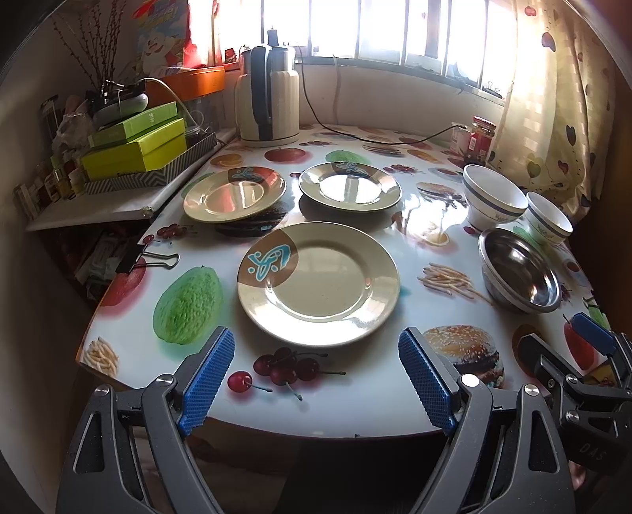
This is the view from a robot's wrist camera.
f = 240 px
The distance from the camera to the glossy table at pixel (x=427, y=221) is 30.4 centimetres.
The distance from the camera to the point at (x=358, y=173) is 36.6 centimetres.
The distance from the camera to the point at (x=354, y=273) is 23.3 centimetres.
The distance from the camera to the point at (x=380, y=436) is 13.3 centimetres.
